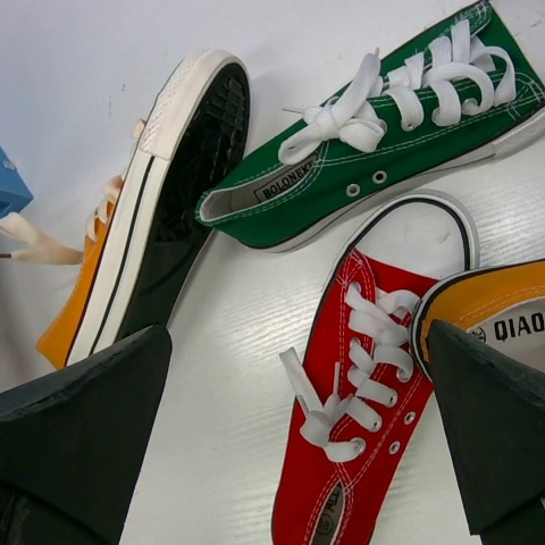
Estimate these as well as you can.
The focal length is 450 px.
[request] If the green sneaker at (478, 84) got shoved toward the red shoe at (350, 437), would it move to the right from the camera's view?
[reply] no
[request] If this camera image were flipped horizontally once, which side of the red shoe at (350, 437) would the orange shoe at (143, 243) be on: right or left?
[reply] right
[request] Which horizontal direction in the camera image points from the green sneaker toward the orange shoe at (143, 243): left or right?
[reply] left
